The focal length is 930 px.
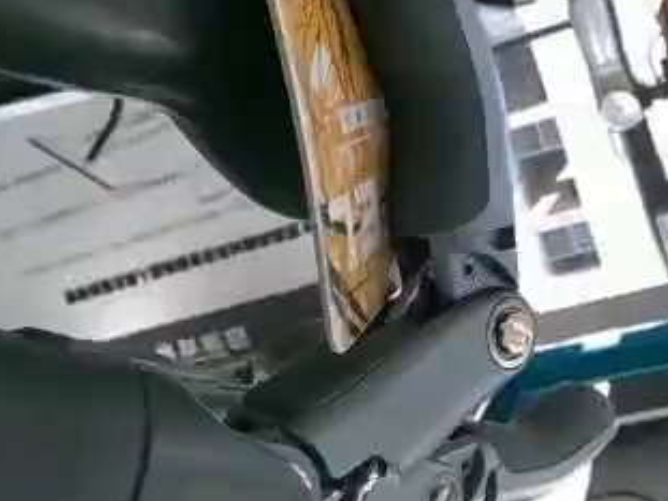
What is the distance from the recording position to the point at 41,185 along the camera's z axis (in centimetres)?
632.2

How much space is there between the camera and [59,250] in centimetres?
638.1

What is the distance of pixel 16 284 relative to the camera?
6.544 m

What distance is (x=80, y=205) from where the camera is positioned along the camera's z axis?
625.2 cm

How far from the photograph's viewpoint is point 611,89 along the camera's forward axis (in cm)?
186.4

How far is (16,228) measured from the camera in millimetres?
6455

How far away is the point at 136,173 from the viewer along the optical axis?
19.898 feet

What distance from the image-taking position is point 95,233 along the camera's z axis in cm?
625.7

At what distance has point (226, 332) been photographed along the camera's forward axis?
6.101m
